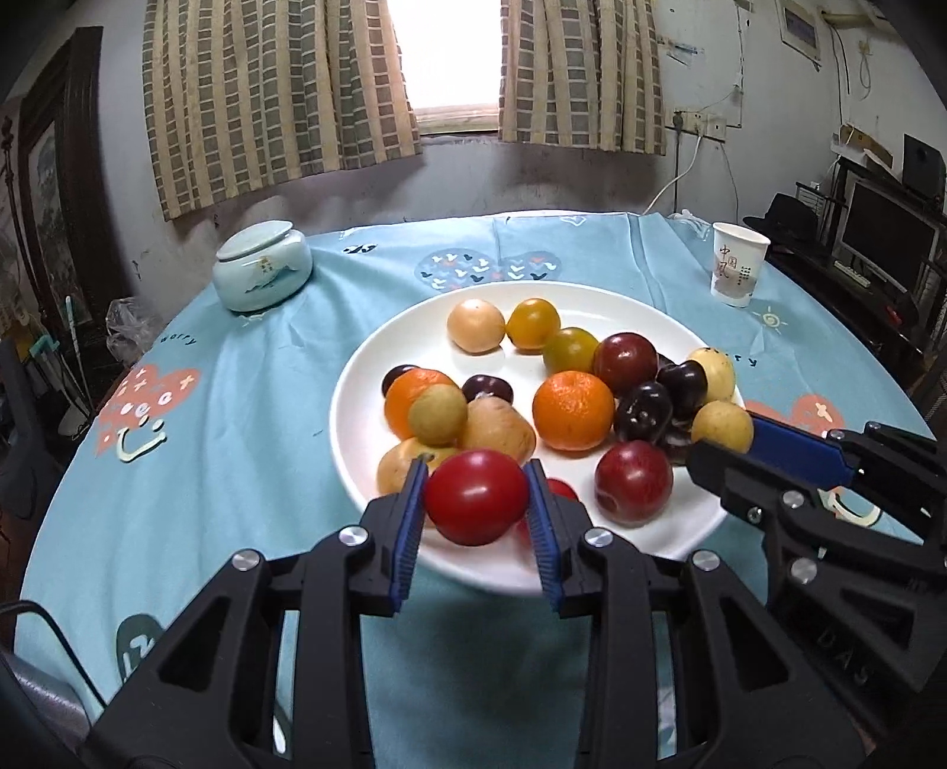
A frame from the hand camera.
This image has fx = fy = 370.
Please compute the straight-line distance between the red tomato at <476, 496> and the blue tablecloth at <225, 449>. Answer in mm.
That's roughly 214 mm.
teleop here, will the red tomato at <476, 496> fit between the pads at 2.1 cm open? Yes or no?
no
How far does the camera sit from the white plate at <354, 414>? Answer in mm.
Depth: 210 mm.
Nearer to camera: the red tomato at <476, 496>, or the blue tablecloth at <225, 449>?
Should be the red tomato.
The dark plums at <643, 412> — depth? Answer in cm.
Around 16.9 cm.
